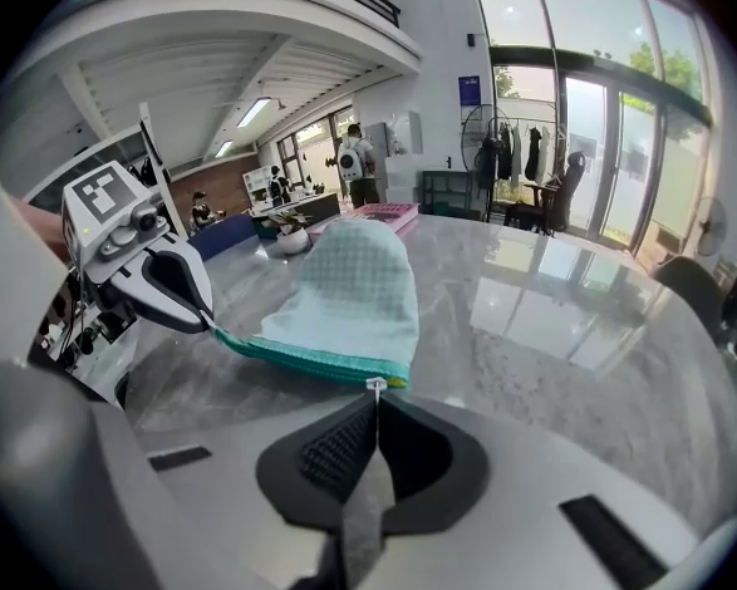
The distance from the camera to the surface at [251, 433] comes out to 111 millimeters.
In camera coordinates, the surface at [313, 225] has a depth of 542 millimeters.
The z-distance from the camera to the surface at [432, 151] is 2435 millimeters.
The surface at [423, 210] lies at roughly 2937 millimeters from the camera.
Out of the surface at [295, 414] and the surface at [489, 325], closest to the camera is the surface at [295, 414].
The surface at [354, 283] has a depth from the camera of 185 millimeters.
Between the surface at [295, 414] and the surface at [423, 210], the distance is 3341 millimeters.
